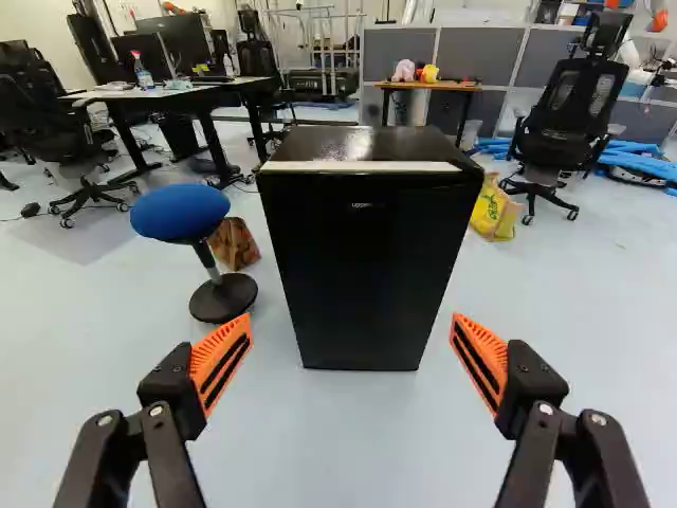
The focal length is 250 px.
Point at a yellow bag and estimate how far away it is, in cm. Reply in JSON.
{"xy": [494, 212], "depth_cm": 162.4}
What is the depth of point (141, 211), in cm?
78.3
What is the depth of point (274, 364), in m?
1.029
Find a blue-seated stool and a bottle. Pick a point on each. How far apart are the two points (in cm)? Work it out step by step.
Blue-seated stool: at (180, 212), depth: about 82.6 cm
Bottle: at (144, 78), depth: about 170.4 cm
Offset in the image plane: about 140.5 cm
Depth offset = 170.4 - 82.6 = 87.8 cm
Straight-line distance = sqrt(offset in the image plane^2 + depth offset^2) = sqrt(140.5^2 + 87.8^2) = 165.7 cm
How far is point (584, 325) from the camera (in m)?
1.150
